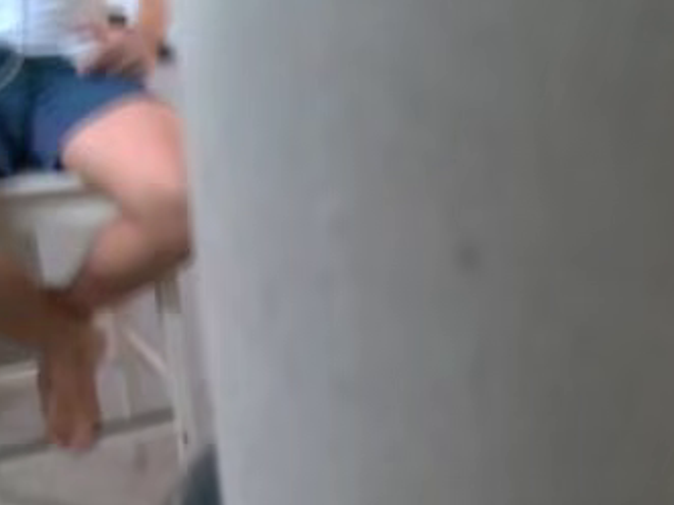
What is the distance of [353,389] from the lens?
0.053 meters

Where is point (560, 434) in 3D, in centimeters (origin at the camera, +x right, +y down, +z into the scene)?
(1.4, 1.1, 5.0)

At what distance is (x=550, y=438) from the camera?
0.050m

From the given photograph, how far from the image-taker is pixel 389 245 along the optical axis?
5.0 centimetres

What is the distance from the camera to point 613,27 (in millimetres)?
45

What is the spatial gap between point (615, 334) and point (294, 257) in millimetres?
21

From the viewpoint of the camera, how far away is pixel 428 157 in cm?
4.8

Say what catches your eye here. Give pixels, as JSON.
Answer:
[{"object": "person", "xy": [37, 121]}]

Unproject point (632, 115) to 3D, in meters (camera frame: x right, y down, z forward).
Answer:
(0.016, -0.008, 0.046)

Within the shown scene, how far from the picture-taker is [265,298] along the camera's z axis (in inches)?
2.20

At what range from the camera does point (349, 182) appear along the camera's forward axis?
1.98 inches

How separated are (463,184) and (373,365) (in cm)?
1.3

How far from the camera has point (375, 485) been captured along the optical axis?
53 mm

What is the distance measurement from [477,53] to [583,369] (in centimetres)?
2.0
